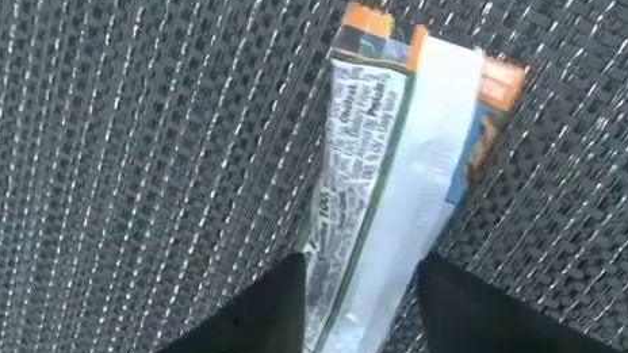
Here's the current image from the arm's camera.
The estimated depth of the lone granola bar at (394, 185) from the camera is 9.7 centimeters.
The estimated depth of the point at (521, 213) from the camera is 11.1 centimeters.
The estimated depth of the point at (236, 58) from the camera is 11.5 centimeters.
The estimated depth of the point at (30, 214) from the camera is 14.5 centimeters.
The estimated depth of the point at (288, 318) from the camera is 7.6 centimeters.
